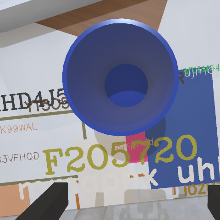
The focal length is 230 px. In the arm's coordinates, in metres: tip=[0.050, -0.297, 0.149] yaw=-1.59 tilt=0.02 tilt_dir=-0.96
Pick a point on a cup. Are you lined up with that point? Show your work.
Cup: at (120, 77)
Going straight down, the gripper lands at: (136, 145)
Gap right in the image ≈ -0.020 m
Gap up in the image ≈ 0.081 m
Image right, in the arm's axes = (cos(yaw), sin(yaw)) = (cos(-1.59), sin(-1.59)) = (-0.019, -1.000)
Image up, in the arm's axes = (-sin(yaw), cos(yaw)) = (1.000, -0.019)
Move = gap right × image right + gap up × image up = -0.020 × (-0.019, -1.000) + 0.081 × (1.000, -0.019) = (0.081, 0.018) m
Goal = tip + move = (0.050, -0.297) + (0.081, 0.018) = (0.131, -0.279) m
Length of the move = √(0.081² + 0.018²) = 0.083 m
Lined up (within 0.02 m)? 0.083 ≥ 0.02, so no
